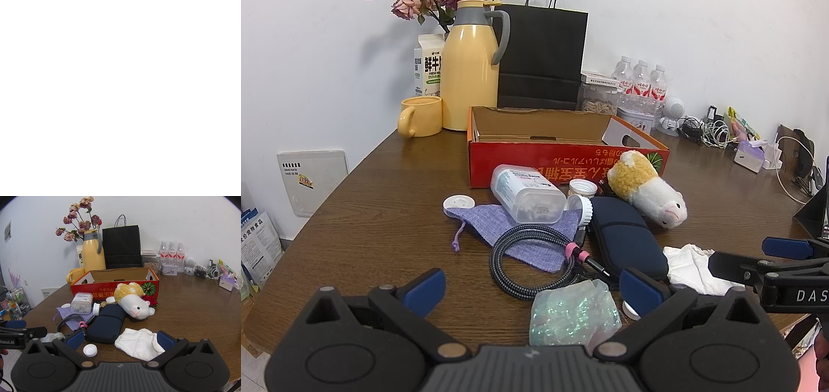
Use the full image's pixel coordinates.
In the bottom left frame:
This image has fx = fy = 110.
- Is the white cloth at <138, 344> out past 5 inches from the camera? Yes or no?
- yes
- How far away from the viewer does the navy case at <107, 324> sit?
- roughly 259 millimeters
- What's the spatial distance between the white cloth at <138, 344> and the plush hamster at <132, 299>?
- roughly 113 millimeters
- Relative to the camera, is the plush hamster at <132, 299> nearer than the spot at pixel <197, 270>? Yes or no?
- yes
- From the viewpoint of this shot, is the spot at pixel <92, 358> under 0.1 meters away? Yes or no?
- no
